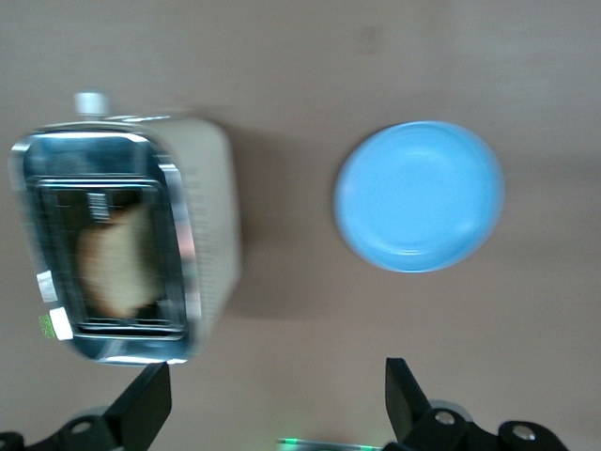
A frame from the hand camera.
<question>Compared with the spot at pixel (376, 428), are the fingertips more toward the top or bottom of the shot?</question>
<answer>Top</answer>
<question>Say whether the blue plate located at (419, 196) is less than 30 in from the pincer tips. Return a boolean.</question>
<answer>True</answer>
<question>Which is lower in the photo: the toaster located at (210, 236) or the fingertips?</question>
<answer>The fingertips</answer>
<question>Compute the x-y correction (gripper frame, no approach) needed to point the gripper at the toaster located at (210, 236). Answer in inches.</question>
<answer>left by 3.5, then up by 1.4</answer>
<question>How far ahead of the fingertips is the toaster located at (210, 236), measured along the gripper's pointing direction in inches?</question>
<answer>9.0</answer>
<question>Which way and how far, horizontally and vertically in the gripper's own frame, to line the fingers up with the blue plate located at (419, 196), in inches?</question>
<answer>right by 6.4, then up by 3.0</answer>
